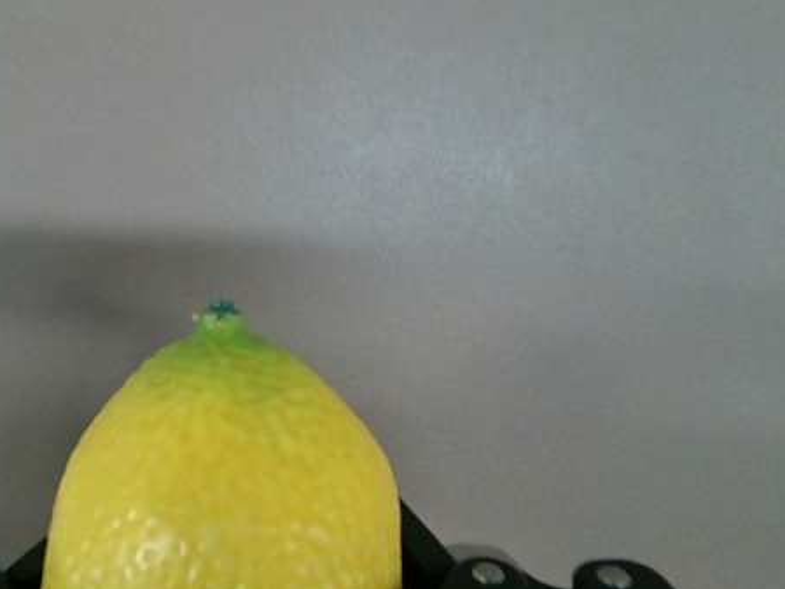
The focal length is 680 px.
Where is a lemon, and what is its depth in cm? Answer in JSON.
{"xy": [226, 519], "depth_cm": 9.0}
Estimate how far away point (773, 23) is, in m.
0.242
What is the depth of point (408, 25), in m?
0.242
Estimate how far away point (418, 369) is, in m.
0.250
